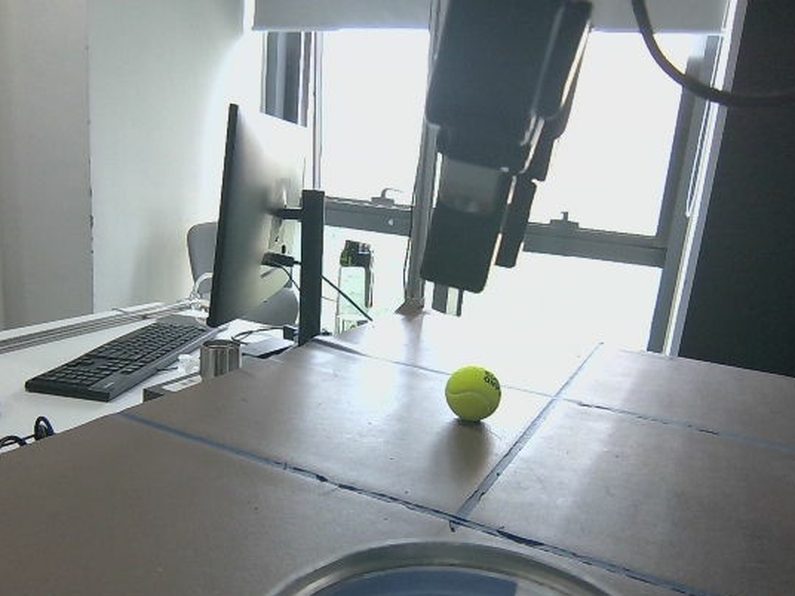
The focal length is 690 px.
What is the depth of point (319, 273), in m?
1.224
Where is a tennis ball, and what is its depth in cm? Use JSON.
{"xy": [473, 393], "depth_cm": 80.2}
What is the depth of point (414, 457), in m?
0.714
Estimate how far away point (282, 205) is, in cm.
124.3
